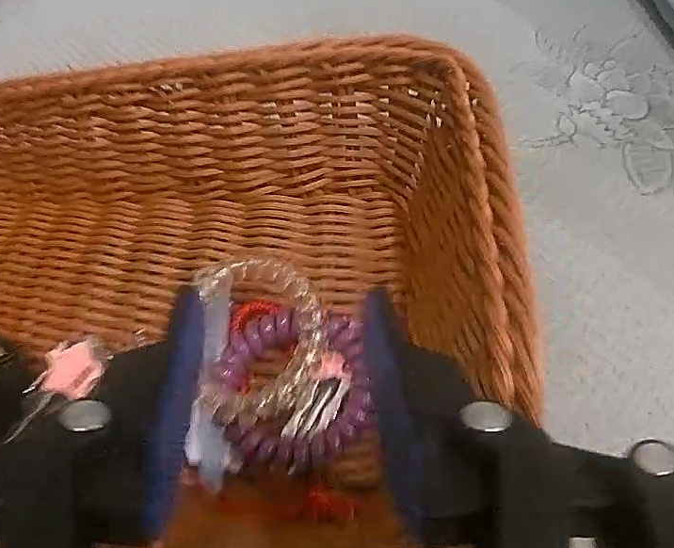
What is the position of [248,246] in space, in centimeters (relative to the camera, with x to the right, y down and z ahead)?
(-3.6, -1.1, 23.3)

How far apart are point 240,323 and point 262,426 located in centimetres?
3.7

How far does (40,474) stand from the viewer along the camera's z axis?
0.066m

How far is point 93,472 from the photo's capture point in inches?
2.78

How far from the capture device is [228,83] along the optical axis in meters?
0.223

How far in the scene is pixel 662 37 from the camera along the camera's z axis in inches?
13.16

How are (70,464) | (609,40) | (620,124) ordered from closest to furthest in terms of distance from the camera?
(70,464) < (620,124) < (609,40)

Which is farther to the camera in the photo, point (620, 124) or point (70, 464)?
point (620, 124)

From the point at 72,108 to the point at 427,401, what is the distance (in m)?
0.218

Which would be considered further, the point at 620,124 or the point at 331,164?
the point at 620,124

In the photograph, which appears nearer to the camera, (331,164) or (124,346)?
(124,346)

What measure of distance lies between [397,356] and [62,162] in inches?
8.52

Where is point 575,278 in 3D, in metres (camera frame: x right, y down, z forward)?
(0.100, 0.005, 0.230)

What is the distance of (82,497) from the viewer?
0.216ft

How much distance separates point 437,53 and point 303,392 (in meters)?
0.129

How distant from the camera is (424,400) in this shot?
9.1 centimetres

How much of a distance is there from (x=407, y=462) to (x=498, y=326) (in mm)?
72

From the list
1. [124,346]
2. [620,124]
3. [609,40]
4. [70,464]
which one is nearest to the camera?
[70,464]

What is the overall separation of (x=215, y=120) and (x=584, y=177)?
6.88 inches

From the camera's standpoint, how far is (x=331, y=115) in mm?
228

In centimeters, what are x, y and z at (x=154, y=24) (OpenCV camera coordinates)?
(-13.2, -17.9, 37.9)

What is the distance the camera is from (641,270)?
229 millimetres

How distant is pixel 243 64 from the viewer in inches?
8.58
